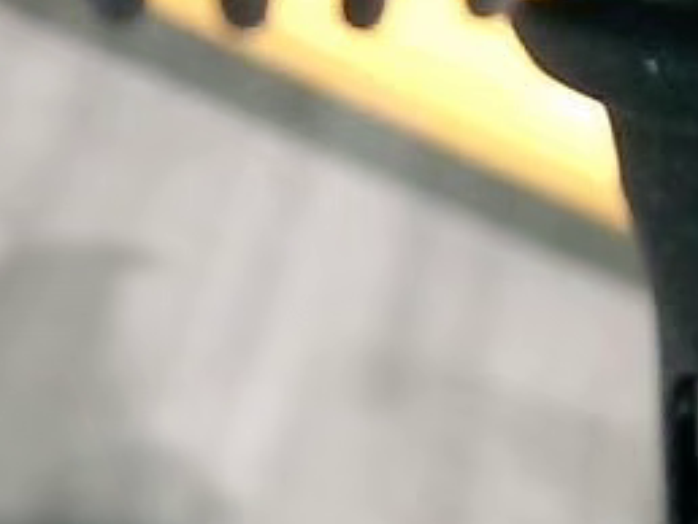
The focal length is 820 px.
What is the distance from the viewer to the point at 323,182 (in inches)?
27.90

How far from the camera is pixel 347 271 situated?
2.273 ft

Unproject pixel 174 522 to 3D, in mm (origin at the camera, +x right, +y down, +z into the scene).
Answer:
(-122, 180, 577)

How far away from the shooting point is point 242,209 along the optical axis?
66.8 cm

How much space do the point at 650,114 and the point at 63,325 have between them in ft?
1.86

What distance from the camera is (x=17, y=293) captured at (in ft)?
1.88

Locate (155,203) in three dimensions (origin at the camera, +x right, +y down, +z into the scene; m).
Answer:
(-0.155, -0.047, 0.638)

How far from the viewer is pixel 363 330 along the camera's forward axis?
683mm

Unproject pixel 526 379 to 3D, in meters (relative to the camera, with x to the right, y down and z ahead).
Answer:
(0.151, 0.099, 0.735)

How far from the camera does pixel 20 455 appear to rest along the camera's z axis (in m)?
0.55

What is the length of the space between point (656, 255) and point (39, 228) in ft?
1.89

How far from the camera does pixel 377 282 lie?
2.302ft

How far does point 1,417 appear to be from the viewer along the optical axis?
1.798ft

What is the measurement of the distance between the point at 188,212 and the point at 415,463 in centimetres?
26.8

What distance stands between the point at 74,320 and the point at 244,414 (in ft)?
0.48

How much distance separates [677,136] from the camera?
7.0cm
